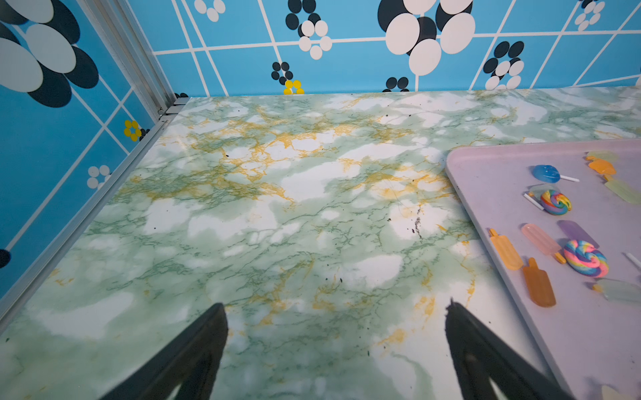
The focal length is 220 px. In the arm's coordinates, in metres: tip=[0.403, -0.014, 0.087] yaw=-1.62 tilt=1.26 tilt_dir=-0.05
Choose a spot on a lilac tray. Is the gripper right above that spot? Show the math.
Lilac tray: pixel (586, 332)
Spot straight below the gripper: (332, 359)
Offset right in the image ~ 0.176 m
Offset up in the image ~ 0.011 m
Image right, in the arm's axes = (cos(yaw), sin(yaw)) = (cos(-1.62), sin(-1.62)) = (-0.049, -0.999)
Image up, in the arm's axes = (-sin(yaw), cos(yaw)) = (0.999, -0.049)
Move = offset right * image right + offset up * image up = 0.176 * (-0.049, -0.999) + 0.011 * (0.999, -0.049) = (0.002, -0.176) m
New position = tip + move = (0.403, -0.014) + (0.002, -0.176) = (0.405, -0.190) m
Length of the move = sqrt(0.002**2 + (-0.176)**2) = 0.176 m
Lined up (within 0.02 m)? 0.176 >= 0.02, so no
